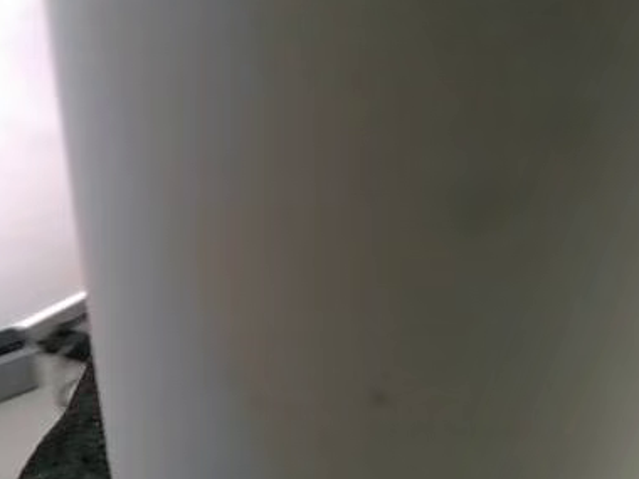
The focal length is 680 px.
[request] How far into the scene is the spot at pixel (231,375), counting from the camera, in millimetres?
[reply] 56 mm.
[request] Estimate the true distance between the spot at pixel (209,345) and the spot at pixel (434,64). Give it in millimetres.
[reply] 28 mm.
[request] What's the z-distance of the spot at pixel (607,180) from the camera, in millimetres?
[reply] 49 mm.
